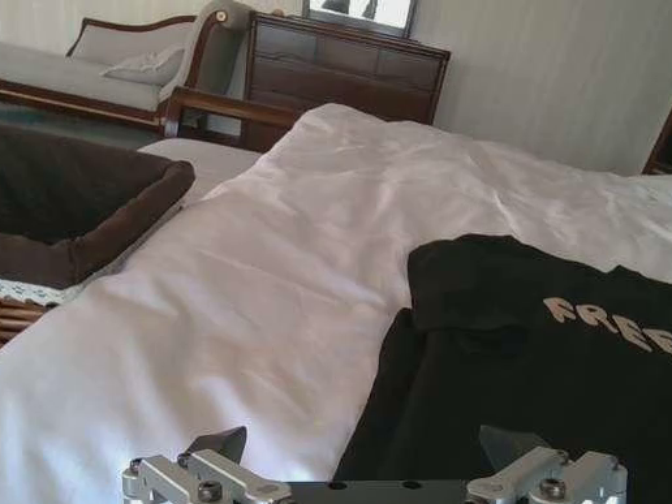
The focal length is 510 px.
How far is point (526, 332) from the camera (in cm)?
45.1
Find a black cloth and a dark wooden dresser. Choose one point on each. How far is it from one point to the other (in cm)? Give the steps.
Black cloth: pixel (495, 345), depth ≈ 43.3 cm
Dark wooden dresser: pixel (306, 64), depth ≈ 286.7 cm
Offset across the image ≈ 148.7 cm
Depth offset = 286.7 - 43.3 = 243.4 cm
Straight-line distance = √(offset across the image² + depth offset²) = √(148.7² + 243.4²) = 285.2 cm
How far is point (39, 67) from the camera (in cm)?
271.1
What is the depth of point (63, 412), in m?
0.275
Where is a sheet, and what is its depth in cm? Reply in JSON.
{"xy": [249, 315], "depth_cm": 39.9}
